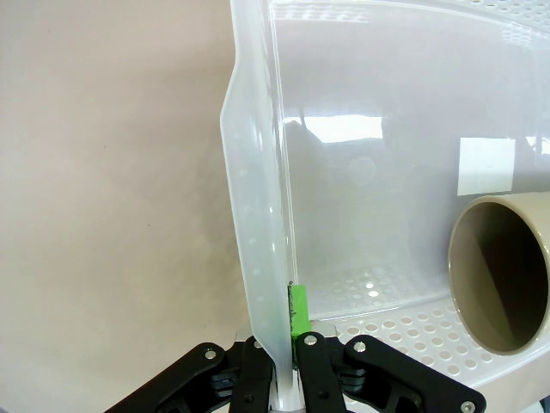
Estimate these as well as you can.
Query: distance camera the point at (442, 286)
Answer in cm.
Result: Approximately 19.7cm
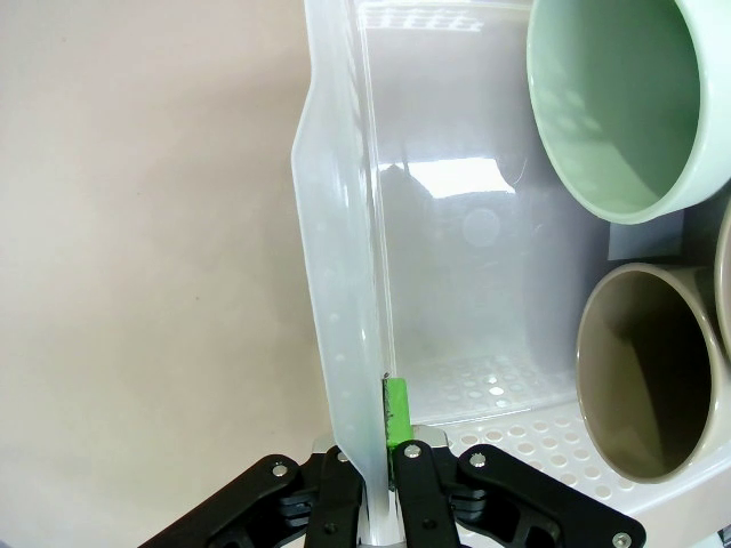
Query: distance camera the point at (240, 297)
Answer in cm.
Result: Approximately 17.2cm
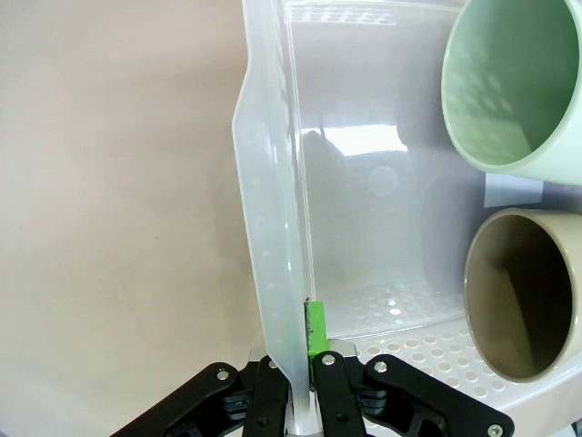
Query: distance camera the point at (472, 96)
Answer in cm.
Result: Approximately 14.8cm
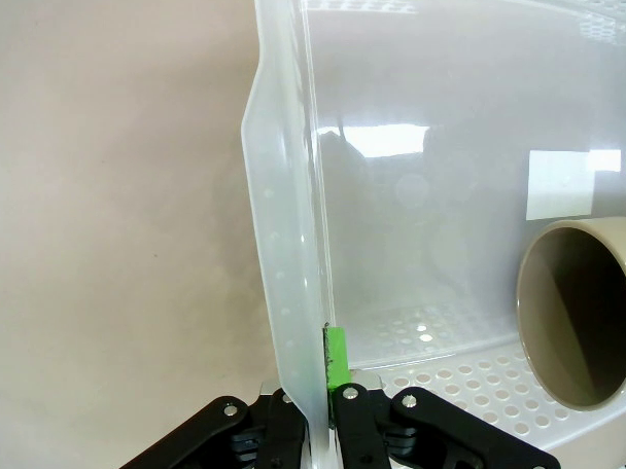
Query: distance camera the point at (505, 424)
Answer in cm.
Result: Approximately 15.1cm
